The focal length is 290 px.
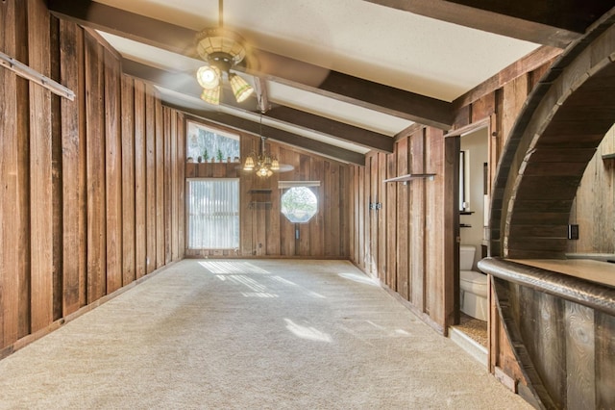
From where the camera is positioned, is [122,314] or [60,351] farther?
[122,314]

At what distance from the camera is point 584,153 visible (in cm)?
101

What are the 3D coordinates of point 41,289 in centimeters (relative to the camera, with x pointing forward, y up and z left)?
(275, -80, 253)

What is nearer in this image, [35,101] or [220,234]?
[35,101]

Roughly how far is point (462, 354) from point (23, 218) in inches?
157

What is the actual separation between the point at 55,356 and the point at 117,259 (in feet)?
6.16

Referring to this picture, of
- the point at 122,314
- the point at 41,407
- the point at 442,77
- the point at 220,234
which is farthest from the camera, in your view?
the point at 220,234

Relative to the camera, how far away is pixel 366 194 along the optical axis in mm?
5426

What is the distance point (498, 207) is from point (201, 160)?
6624mm

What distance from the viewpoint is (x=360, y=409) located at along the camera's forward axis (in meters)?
1.73

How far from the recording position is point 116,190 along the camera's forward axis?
4.07m

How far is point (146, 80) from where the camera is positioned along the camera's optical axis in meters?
4.27

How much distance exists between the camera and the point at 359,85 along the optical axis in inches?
103

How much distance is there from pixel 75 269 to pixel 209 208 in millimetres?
3673

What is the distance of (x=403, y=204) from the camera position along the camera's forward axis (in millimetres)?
3688

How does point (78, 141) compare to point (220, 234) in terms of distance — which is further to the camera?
point (220, 234)

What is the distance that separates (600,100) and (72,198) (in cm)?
418

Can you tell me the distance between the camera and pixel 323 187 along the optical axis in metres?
6.75

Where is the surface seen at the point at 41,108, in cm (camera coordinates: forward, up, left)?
(277, 93, 255)

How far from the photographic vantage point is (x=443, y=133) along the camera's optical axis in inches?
109

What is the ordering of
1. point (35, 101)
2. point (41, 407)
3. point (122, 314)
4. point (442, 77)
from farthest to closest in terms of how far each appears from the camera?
point (122, 314)
point (35, 101)
point (442, 77)
point (41, 407)

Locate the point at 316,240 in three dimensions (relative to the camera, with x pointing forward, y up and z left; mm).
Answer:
(6758, -823, -214)

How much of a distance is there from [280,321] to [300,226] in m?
3.80
